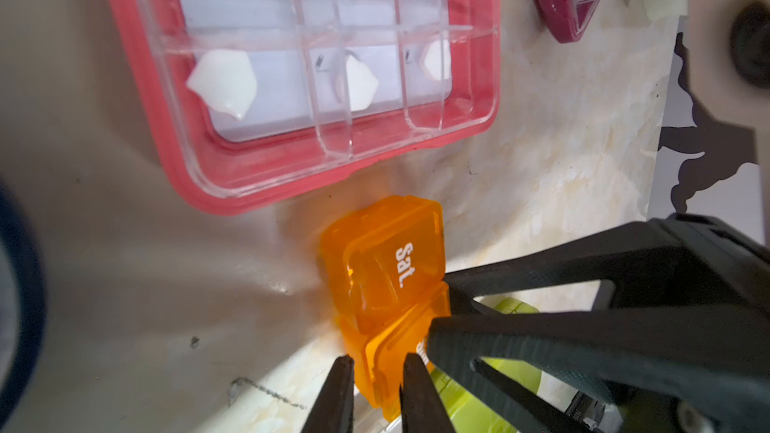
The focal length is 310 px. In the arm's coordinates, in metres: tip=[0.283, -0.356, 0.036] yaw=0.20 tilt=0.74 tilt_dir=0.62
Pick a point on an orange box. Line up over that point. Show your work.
Orange box: at (384, 260)
Where the gripper would land: (373, 378)
Error right in the image ~ 0.008 m
Error up in the image ~ 0.032 m
Image right, in the arm's axes = (cos(yaw), sin(yaw)) = (cos(0.20), sin(0.20)) = (0.980, 0.199)
Image up, in the arm's axes = (-sin(yaw), cos(yaw)) = (-0.199, 0.980)
Move = error right * image right + error up * image up = 0.008 * (0.980, 0.199) + 0.032 * (-0.199, 0.980) = (0.001, 0.033) m
New position = tip + move = (0.283, -0.356) + (0.001, 0.033) = (0.284, -0.323) m
Length of the move = sqrt(0.001**2 + 0.033**2) = 0.033 m
Already lined up (within 0.02 m)? 0.033 >= 0.02, so no
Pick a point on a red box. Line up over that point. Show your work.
Red box: at (235, 200)
Where the gripper would land: (373, 378)
Error right in the image ~ -0.034 m
Error up in the image ~ 0.055 m
Image right, in the arm's axes = (cos(yaw), sin(yaw)) = (cos(0.20), sin(0.20)) = (0.980, 0.199)
Image up, in the arm's axes = (-sin(yaw), cos(yaw)) = (-0.199, 0.980)
Move = error right * image right + error up * image up = -0.034 * (0.980, 0.199) + 0.055 * (-0.199, 0.980) = (-0.044, 0.047) m
New position = tip + move = (0.283, -0.356) + (-0.044, 0.047) = (0.239, -0.309) m
Length of the move = sqrt((-0.044)**2 + 0.047**2) = 0.064 m
Already lined up (within 0.02 m)? 0.064 >= 0.02, so no
